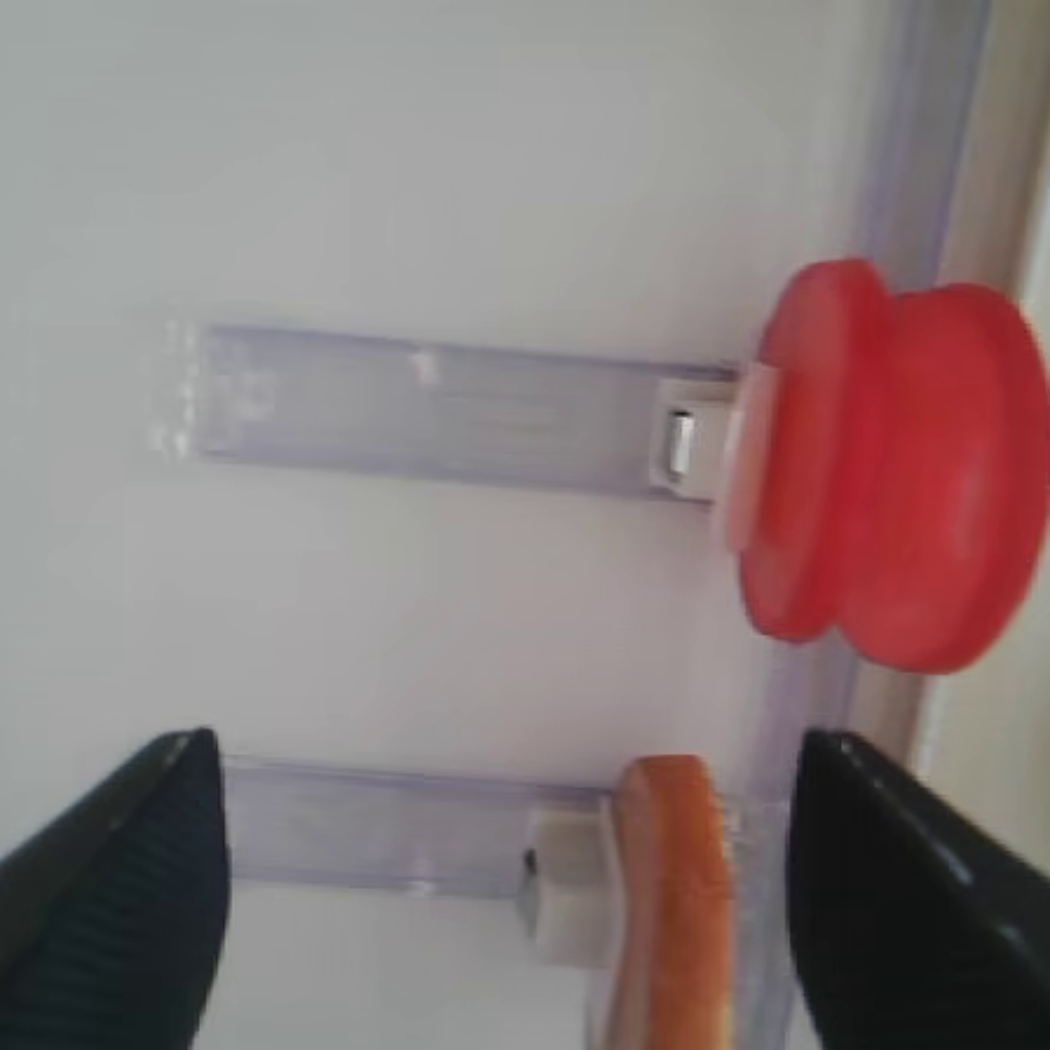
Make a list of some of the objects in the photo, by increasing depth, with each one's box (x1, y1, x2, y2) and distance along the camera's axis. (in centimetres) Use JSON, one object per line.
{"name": "clear plastic strip", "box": [159, 321, 731, 497], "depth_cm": 28.5}
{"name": "clear plastic strip", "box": [225, 757, 605, 898], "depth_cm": 31.0}

